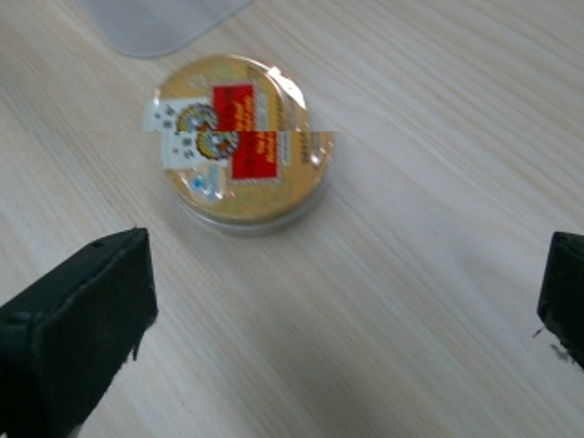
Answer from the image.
What's the distance between pixel [508, 376] and the tin located at [239, 154]? [mm] Answer in a sentence.
Answer: The segment joining pixel [508, 376] and the tin located at [239, 154] has a length of 137 millimeters.
Can you tell me which is farther away, pixel [508, 376] or pixel [128, 218]? Answer in a sentence.
Answer: Of pixel [508, 376] and pixel [128, 218], the camera is farther from pixel [128, 218].
What's the distance from my viewpoint to the tin located at [239, 154]? [mm] Answer in a sentence.
Answer: The photo places the tin located at [239, 154] at a depth of 163 millimeters.
If you measured from the camera, would pixel [391, 26] or pixel [79, 312] be closer? Answer in a sentence.
Answer: Looking at pixel [391, 26] and pixel [79, 312], what sits nearer the lens is pixel [79, 312].
When you look at this photo, can you tell me which of the two, pixel [181, 407] or pixel [146, 141], is positioned farther away from the camera that took it? Answer in a sentence.
Answer: For pixel [181, 407] versus pixel [146, 141], the deeper object is pixel [146, 141].
From where this photo was taken, how far away is pixel [55, 70]? [mm] Answer in a sentence.
Answer: From the look of it, pixel [55, 70] is 210 millimeters from the camera.
Can you estimate how far pixel [79, 312] is from pixel [128, 218]? [mm] Answer in a sentence.
Answer: The direct distance between pixel [128, 218] and pixel [79, 312] works out to 118 millimeters.
